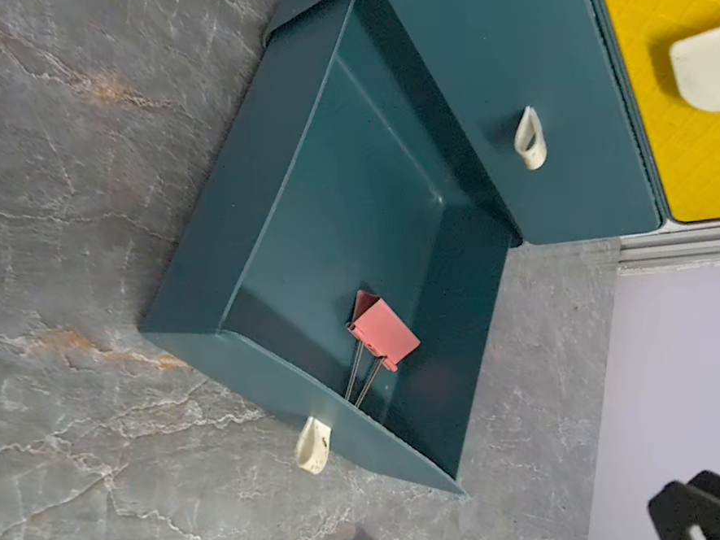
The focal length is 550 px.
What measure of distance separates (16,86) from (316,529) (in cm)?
25.3

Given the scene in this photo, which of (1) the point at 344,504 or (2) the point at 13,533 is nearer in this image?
(2) the point at 13,533

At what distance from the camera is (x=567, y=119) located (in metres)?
0.279

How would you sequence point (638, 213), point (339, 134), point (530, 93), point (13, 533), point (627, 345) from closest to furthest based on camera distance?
point (13, 533)
point (530, 93)
point (638, 213)
point (339, 134)
point (627, 345)

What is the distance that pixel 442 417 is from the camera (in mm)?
331

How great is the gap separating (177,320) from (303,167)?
13.2 centimetres

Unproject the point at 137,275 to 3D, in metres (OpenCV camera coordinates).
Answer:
(-0.097, 0.002, 0.230)

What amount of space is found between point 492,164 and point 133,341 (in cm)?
20.6

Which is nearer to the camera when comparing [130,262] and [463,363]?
[130,262]

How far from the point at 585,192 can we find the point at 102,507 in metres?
0.276

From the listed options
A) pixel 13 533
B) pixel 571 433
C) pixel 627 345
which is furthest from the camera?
pixel 627 345

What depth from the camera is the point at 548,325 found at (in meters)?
0.607

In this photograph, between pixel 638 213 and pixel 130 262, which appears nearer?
pixel 130 262

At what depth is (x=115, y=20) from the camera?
0.765 ft

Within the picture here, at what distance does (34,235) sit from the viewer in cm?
19.6

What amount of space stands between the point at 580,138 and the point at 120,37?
216 mm

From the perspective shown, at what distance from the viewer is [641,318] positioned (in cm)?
82.2

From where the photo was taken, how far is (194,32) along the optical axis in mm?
267

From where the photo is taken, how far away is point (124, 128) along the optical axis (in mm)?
232

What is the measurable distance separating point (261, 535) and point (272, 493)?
0.068 feet

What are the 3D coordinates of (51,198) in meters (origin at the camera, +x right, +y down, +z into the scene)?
(-0.121, -0.026, 0.203)

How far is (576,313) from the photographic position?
676 millimetres

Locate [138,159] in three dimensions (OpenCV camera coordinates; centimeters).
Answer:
(-9.8, -4.5, 23.5)
